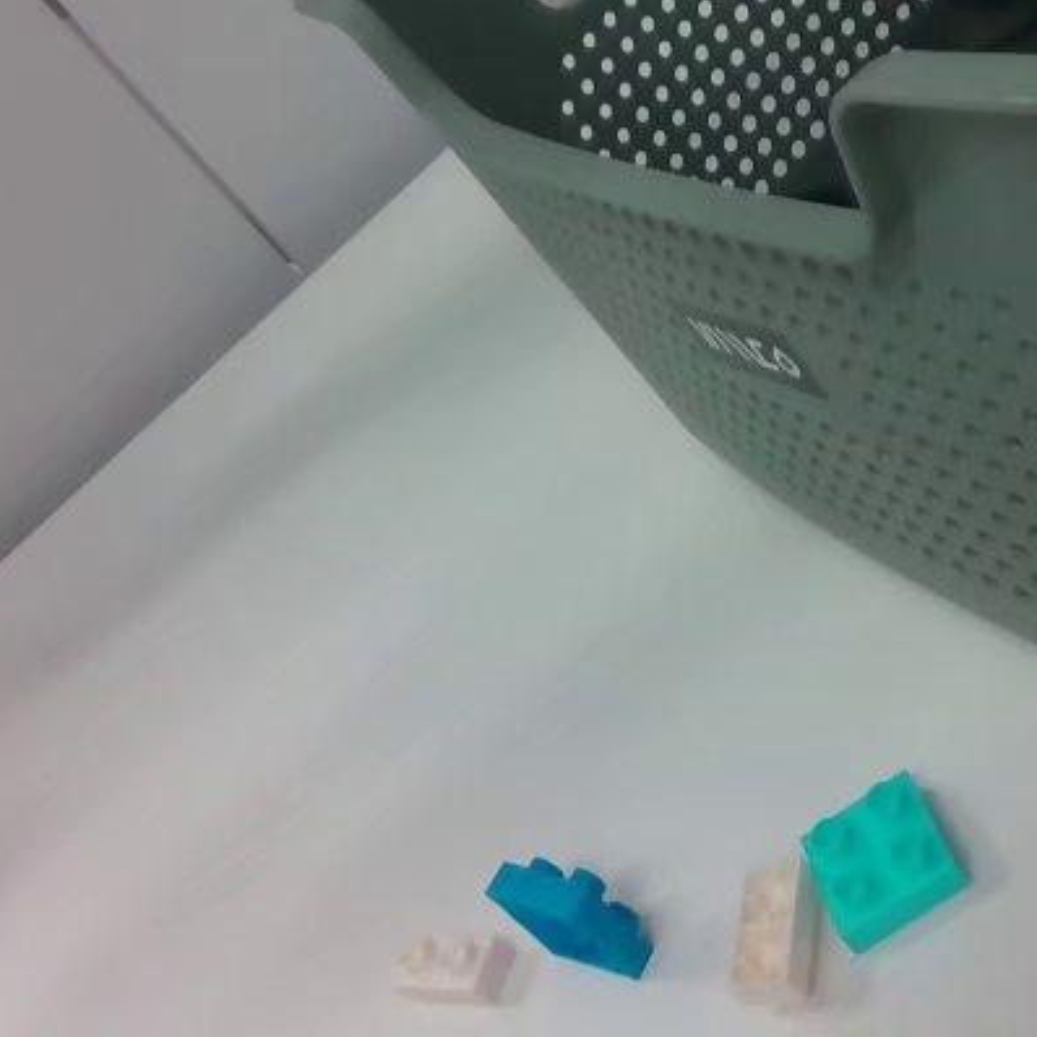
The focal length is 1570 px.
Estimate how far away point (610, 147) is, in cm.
52.3
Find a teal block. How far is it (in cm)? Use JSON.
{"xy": [881, 861], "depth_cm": 36.7}
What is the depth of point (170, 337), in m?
0.859
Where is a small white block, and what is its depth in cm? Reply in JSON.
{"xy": [441, 970], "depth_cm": 43.0}
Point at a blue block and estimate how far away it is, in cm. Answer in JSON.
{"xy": [592, 931], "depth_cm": 38.9}
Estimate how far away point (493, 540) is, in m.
0.566
